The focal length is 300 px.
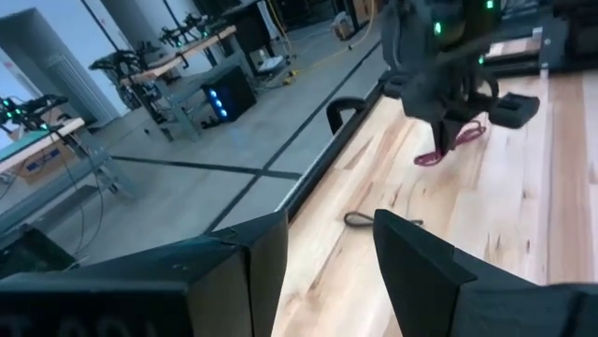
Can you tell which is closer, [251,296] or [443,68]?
[251,296]

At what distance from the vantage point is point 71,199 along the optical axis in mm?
2541

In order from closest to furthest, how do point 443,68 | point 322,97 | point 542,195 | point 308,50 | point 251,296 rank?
point 251,296 → point 443,68 → point 542,195 → point 322,97 → point 308,50

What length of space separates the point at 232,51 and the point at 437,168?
3.742 metres

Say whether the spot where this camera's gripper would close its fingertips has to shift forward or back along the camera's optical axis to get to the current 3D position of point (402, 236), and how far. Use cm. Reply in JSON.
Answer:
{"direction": "back", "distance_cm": 2.9}

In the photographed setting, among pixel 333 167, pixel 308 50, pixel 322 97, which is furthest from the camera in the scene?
pixel 308 50

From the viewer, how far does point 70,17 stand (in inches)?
171.28

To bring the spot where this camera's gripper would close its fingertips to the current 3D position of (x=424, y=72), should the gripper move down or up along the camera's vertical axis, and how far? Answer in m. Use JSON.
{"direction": "up", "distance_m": 0.124}

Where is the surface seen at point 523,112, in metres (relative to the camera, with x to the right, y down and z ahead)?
(0.231, -0.061, 0.313)

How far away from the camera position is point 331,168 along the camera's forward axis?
1.883 feet

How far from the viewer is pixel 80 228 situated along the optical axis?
277.3 cm

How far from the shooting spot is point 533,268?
30.3 centimetres

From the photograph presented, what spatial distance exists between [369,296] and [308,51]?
16.057 ft

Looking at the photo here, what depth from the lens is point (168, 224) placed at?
2.295 metres

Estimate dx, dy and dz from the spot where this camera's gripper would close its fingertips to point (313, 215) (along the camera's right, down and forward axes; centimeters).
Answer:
(0.8, 5.2, 37.7)

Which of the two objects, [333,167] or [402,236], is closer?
[402,236]

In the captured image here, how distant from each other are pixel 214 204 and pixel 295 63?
2.922 m

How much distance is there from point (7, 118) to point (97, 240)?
3.869 feet

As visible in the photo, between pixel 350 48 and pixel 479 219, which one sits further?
pixel 350 48

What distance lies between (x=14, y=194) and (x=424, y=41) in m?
3.413

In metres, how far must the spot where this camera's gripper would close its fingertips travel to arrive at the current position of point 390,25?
0.272

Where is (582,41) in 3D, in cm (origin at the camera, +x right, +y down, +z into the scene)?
(47.2, -21.8, 50.5)

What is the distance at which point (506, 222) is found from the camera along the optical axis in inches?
13.91

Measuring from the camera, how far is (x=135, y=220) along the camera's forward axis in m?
2.523

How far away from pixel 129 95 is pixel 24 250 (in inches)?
93.15

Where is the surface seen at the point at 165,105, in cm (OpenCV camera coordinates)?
(-167.2, -81.3, 369.8)

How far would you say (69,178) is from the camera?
2.460 metres
